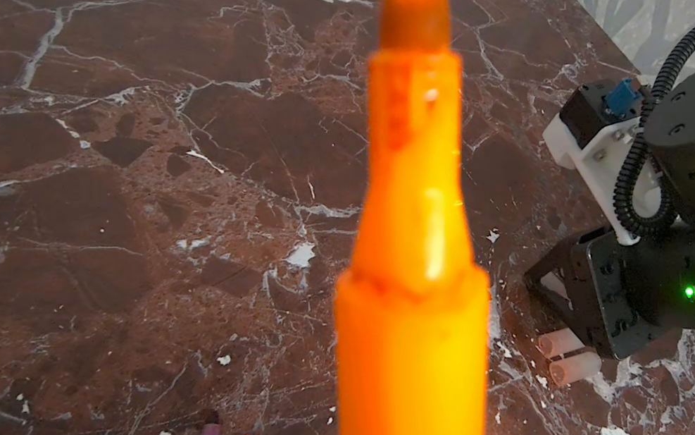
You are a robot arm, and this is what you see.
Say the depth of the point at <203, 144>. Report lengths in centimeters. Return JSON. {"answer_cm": 34.9}
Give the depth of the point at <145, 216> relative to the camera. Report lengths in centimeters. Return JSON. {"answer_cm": 30.7}
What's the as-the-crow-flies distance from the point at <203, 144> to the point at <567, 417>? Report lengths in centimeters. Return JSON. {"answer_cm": 30.4}
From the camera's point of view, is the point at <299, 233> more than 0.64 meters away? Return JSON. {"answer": false}
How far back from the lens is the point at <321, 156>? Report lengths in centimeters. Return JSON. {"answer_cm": 37.1}
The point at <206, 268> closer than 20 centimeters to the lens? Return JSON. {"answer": false}
